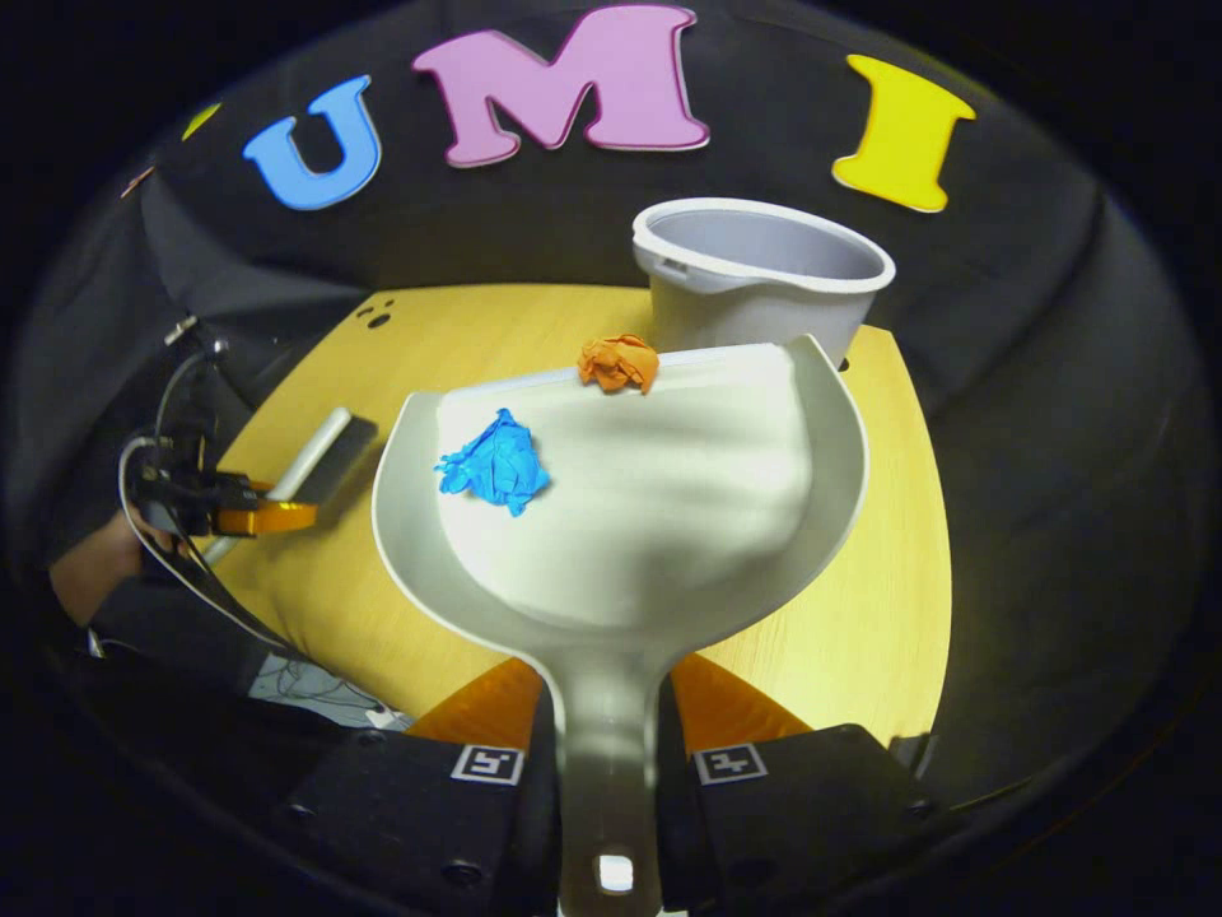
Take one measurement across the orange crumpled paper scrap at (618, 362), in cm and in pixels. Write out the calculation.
Actual size ~ 3.5 cm
Edges: (578, 361), (658, 364)
Apparent size = sqrt((658 - 578)**2 + (364 - 361)**2) = 80 px
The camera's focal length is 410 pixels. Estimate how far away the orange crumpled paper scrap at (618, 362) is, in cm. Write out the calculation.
Distance from the camera = focal length * actual size / apparent size = 410 * 3.5 / 80 = 17.9 cm
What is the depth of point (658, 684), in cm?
9.5
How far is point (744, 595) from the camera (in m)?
0.123
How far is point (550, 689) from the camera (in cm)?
9.3
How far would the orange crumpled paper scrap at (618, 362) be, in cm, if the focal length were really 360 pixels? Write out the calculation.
Distance from the camera = focal length * actual size / apparent size = 360 * 3.5 / 80 = 15.8 cm
